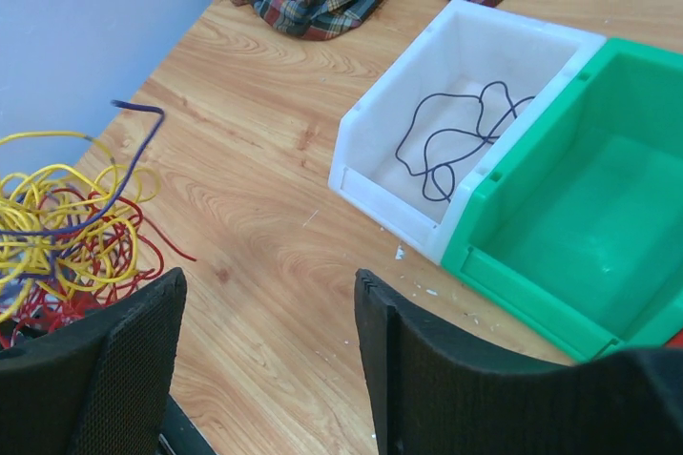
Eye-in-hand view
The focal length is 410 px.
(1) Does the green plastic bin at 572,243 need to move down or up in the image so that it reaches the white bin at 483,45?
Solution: up
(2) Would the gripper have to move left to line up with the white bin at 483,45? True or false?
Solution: false
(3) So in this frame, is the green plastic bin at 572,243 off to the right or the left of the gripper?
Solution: right
